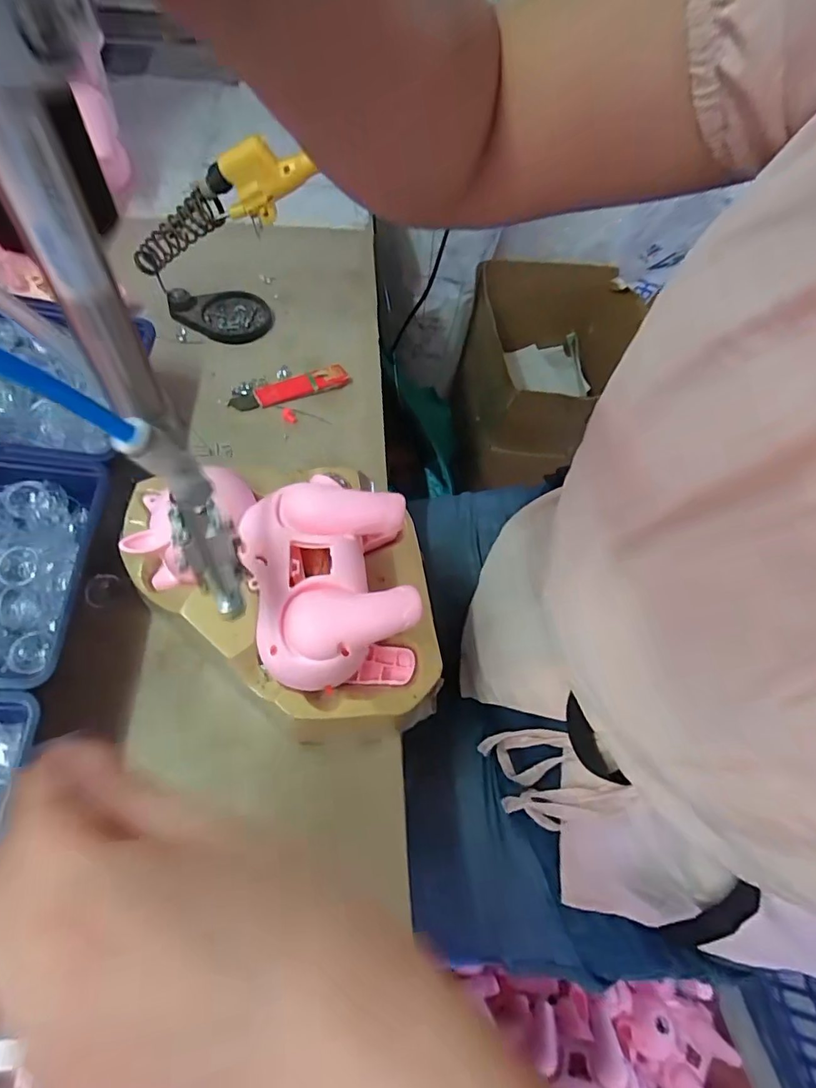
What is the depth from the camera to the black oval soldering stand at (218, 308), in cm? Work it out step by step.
Edge pixels: (190, 191), (259, 338)
Actual span across the line of sight ≈ 14.0 cm
Span in the image = √((259 - 190)² + (338 - 191)²) = 162 px
Focal length ≈ 500 px
Depth = focal length · actual span / span in the image = 500 · 14.0 / 162 = 43.2 cm
